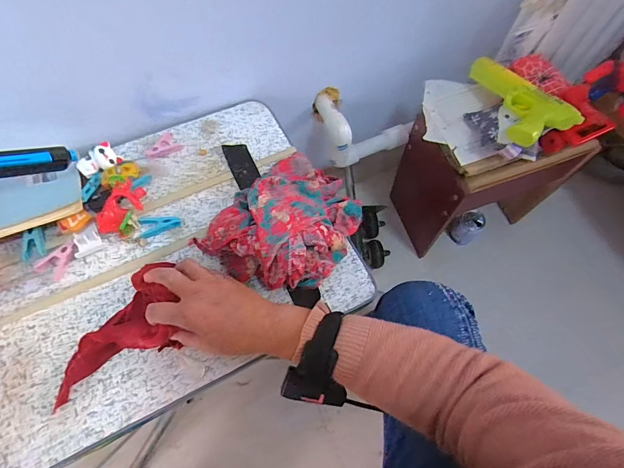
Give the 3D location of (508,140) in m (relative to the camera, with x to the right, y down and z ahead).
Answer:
(0.318, -0.151, 0.571)

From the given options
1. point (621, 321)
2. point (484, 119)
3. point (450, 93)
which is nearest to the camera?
point (484, 119)

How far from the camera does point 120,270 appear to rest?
1.579ft

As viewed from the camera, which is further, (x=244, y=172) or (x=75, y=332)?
(x=244, y=172)

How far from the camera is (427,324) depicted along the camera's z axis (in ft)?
1.312

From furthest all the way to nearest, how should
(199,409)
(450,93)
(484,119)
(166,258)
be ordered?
(199,409) > (450,93) > (484,119) > (166,258)

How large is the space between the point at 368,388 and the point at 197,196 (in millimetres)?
354

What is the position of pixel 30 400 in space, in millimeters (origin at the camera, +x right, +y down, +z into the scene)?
(-311, 184, 411)

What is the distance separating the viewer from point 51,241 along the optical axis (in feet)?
1.591

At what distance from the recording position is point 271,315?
15.29 inches

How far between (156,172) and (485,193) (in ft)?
2.514

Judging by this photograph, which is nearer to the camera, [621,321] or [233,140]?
[233,140]

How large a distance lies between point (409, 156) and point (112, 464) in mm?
944

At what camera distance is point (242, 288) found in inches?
16.24

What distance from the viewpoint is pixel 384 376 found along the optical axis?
0.348 meters

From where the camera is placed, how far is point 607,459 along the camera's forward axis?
0.670 feet

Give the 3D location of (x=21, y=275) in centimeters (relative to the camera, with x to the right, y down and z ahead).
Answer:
(-37.0, 5.3, 47.4)

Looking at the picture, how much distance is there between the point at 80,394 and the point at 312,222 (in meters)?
0.326

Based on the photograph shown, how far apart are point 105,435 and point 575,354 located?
1266 millimetres

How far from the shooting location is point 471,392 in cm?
31.8

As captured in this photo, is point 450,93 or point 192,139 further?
point 450,93

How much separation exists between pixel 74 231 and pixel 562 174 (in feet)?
2.819

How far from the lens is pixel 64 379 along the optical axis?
413 millimetres
